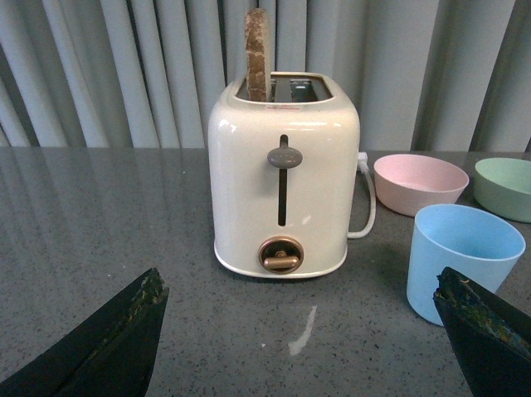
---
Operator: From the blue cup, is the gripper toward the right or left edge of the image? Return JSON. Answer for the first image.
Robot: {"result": "left"}
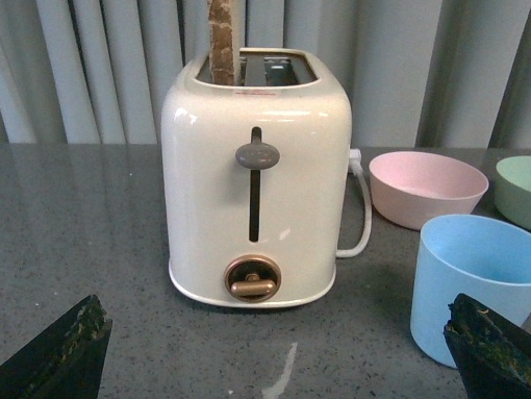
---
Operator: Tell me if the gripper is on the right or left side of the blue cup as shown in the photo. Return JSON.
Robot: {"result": "left"}
